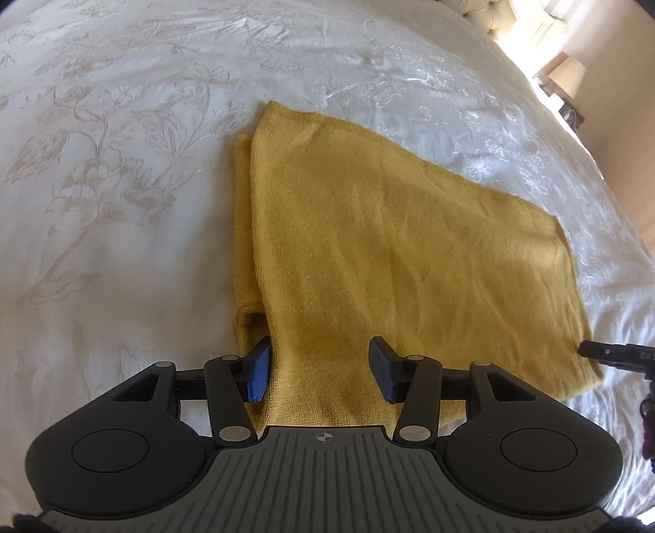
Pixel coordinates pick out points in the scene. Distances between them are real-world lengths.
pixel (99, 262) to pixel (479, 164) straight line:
37 centimeters.
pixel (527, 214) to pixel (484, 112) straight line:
27 centimeters.
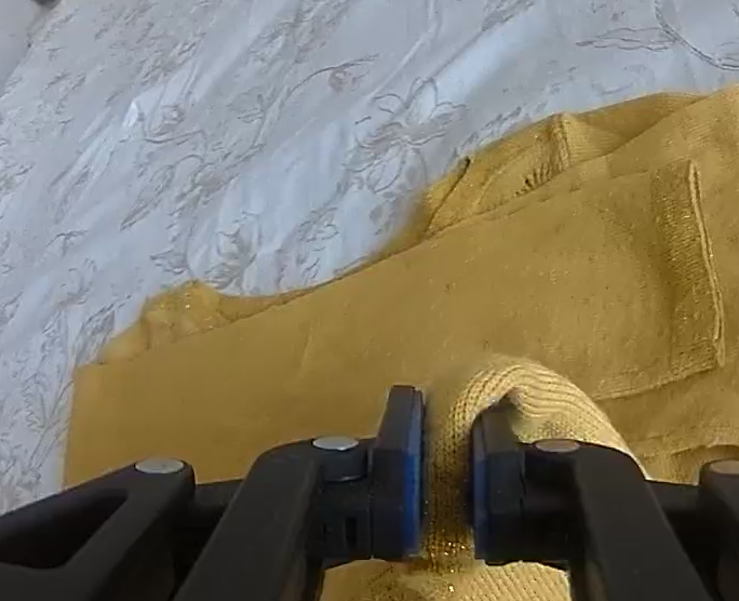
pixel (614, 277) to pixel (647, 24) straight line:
12 centimeters.
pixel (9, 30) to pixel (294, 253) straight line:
169 centimeters.
